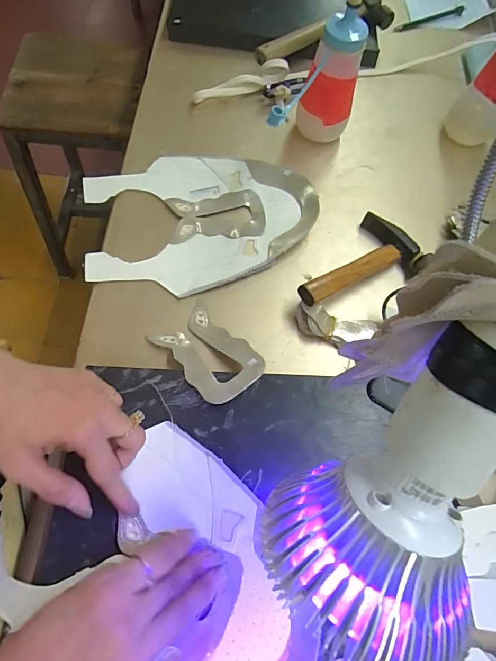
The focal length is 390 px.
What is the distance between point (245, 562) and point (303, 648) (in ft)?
0.209

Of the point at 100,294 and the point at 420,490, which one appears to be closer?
the point at 420,490

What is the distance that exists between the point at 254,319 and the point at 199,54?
396 mm

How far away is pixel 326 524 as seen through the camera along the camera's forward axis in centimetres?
16.2

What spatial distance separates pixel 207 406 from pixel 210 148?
334mm

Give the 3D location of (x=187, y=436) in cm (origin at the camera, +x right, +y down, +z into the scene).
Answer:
(-5.0, 8.7, 32.6)

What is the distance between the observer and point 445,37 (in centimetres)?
58.9

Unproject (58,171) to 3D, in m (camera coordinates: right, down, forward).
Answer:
(-0.608, -0.513, 1.259)

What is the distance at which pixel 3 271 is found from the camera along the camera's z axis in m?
1.239

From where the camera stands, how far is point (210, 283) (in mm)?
405

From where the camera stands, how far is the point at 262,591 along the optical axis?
29.0 centimetres

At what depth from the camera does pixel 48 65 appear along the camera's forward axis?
30.83 inches

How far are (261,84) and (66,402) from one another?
46.6 centimetres

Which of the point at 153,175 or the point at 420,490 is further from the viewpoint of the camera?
the point at 153,175

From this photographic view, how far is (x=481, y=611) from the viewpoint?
30.5cm

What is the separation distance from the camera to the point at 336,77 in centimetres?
41.8

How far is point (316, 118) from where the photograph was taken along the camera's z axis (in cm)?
45.4

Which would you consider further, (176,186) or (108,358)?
(176,186)

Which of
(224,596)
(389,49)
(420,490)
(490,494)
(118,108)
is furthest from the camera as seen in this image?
(118,108)

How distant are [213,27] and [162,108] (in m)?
0.174

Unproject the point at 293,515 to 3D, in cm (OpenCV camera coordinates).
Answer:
(2.0, 8.0, 17.1)

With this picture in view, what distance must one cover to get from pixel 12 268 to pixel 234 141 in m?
1.038

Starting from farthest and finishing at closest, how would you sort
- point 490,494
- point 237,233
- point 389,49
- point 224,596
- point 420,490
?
point 389,49 → point 237,233 → point 490,494 → point 224,596 → point 420,490
